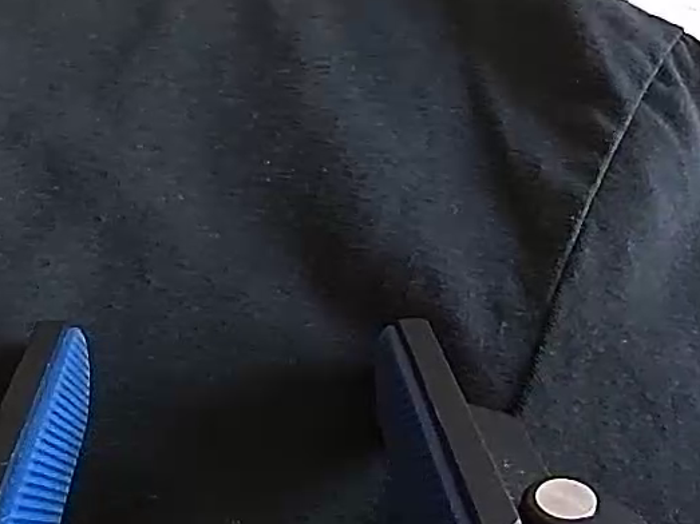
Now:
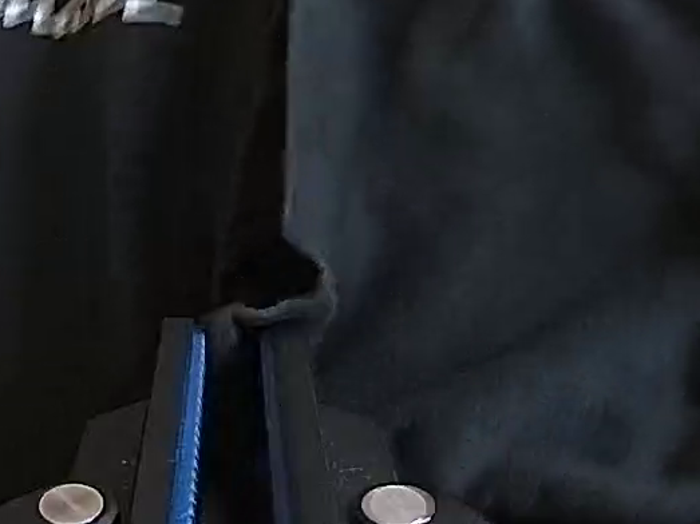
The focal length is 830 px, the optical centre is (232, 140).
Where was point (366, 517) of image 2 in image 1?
on the gripper
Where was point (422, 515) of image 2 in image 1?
on the gripper
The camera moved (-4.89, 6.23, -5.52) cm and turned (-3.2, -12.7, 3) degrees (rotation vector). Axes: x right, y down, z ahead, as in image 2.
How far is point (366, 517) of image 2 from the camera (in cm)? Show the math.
Same point in image 1: it moves with the camera, so can't triangulate
Depth ≈ 7.2 cm
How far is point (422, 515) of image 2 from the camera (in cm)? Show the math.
Same point in image 1: it moves with the camera, so can't triangulate
Depth ≈ 7.2 cm
